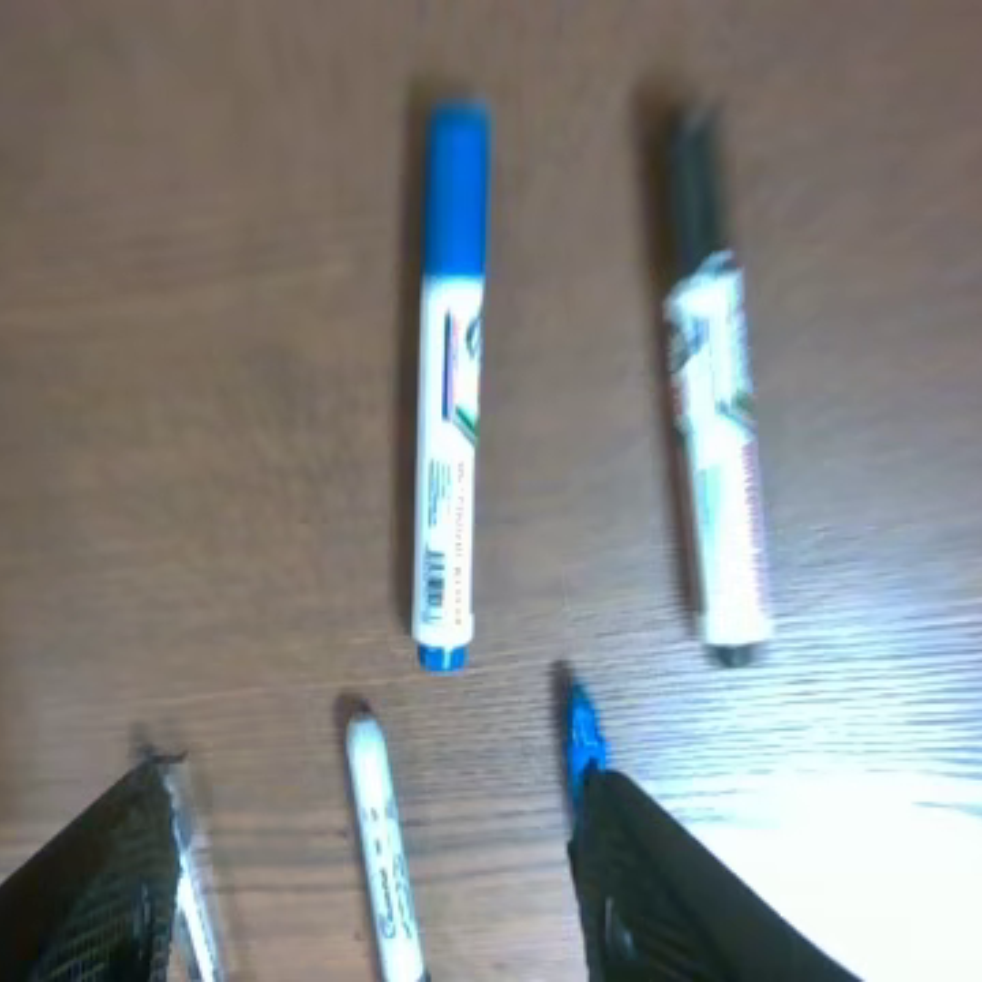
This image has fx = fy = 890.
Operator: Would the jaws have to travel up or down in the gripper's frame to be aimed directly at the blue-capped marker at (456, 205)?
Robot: up
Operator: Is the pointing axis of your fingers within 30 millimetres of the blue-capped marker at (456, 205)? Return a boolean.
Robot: false
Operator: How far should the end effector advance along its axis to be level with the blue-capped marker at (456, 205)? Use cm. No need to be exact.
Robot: 15 centimetres
